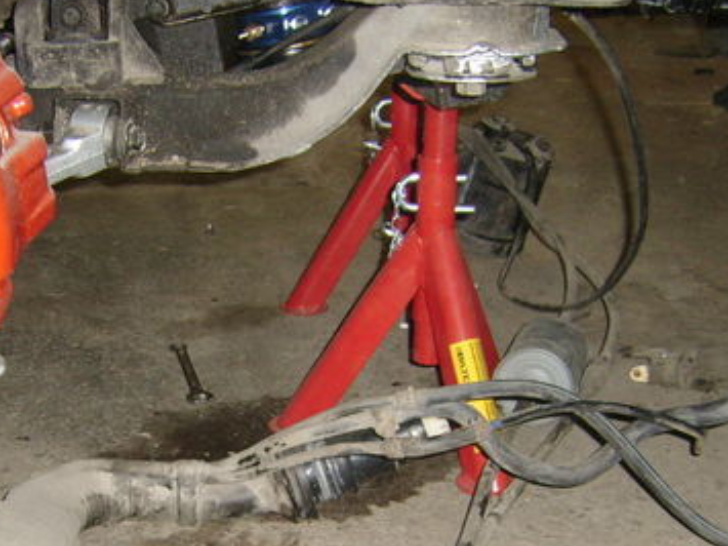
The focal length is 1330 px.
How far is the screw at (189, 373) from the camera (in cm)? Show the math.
Edge pixels: (171, 344), (203, 402)
Actual span ≈ 7.7 cm
Apparent span = √((203 − 171)² + (402 − 344)²) = 66 px
Distance from the camera = focal length × actual span / apparent span = 1330 × 7.7 / 66 = 155.2 cm
